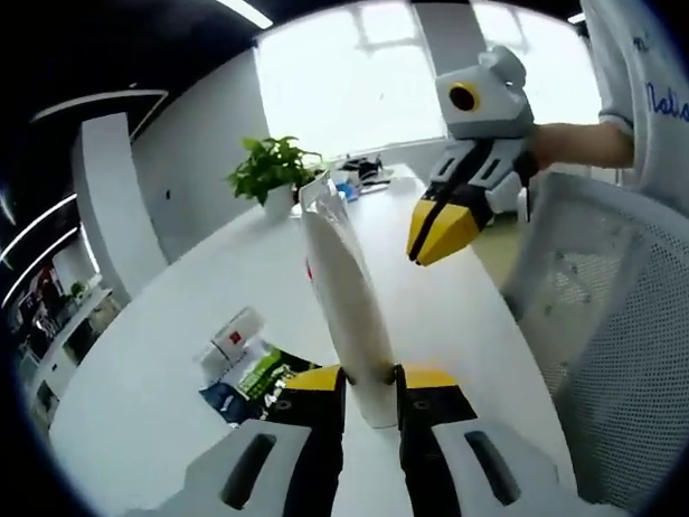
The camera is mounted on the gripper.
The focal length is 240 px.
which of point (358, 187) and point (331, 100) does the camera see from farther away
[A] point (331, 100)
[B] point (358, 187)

A

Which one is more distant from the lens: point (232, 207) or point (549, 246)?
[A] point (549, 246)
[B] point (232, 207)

B

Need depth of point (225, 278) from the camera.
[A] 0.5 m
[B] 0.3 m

A

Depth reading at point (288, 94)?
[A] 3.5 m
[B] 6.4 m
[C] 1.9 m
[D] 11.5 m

C

